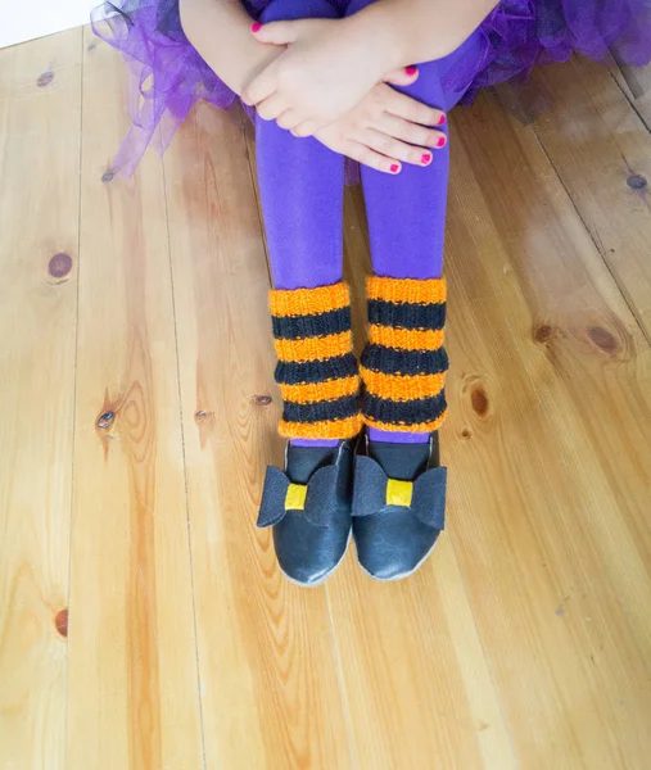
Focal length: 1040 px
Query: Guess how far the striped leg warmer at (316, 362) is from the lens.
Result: 82.7 centimeters
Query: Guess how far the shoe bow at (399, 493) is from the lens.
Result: 83.1 centimeters
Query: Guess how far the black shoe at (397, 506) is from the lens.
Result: 83.1 centimeters
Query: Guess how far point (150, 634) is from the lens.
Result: 84.5 centimeters
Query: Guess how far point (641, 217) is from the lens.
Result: 97.3 centimeters
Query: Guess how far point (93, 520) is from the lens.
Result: 89.9 centimeters
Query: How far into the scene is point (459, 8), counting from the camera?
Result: 77.6 centimeters
